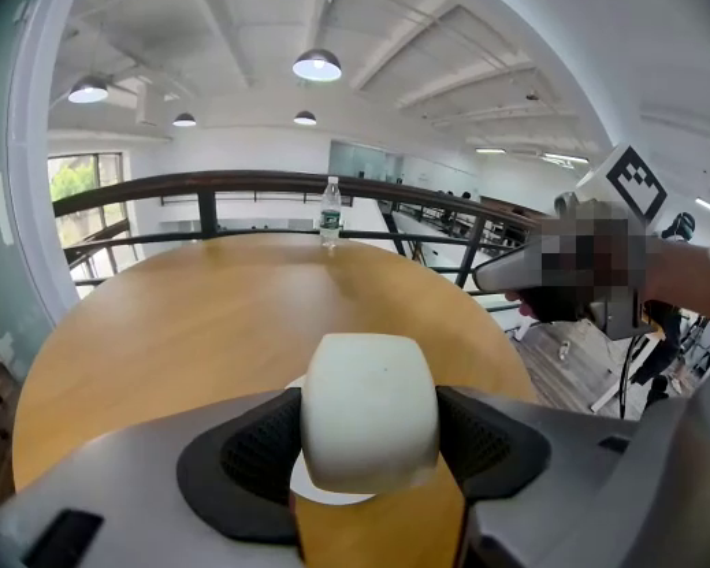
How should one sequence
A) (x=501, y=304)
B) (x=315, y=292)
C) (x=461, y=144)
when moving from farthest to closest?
(x=461, y=144) → (x=501, y=304) → (x=315, y=292)

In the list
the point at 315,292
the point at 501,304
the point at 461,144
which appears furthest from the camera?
the point at 461,144

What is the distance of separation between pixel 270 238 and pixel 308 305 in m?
0.449

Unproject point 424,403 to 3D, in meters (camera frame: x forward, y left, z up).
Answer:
(0.071, -0.027, -0.047)

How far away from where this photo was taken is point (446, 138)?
5.626 m

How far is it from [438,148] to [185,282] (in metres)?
7.624

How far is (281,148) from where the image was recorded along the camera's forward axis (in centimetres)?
485.7

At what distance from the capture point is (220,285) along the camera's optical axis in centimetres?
41.7

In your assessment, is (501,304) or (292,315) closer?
(292,315)

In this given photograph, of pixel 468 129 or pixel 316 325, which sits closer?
pixel 316 325

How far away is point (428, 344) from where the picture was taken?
0.329 metres

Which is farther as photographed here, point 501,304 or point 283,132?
point 283,132

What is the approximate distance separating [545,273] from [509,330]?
2173 millimetres

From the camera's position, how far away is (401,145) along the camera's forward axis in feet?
18.103

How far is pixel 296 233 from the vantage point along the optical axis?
807mm

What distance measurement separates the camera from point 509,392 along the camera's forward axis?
0.794 feet

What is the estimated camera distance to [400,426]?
0.208 feet

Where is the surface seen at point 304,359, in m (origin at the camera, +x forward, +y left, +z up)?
(0.278, 0.072, -0.106)

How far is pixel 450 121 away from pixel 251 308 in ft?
23.562

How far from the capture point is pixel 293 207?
17.948 feet

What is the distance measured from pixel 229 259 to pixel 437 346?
565 millimetres

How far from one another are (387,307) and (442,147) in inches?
298.23

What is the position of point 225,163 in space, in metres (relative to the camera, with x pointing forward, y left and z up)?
(4.623, 3.520, 3.243)
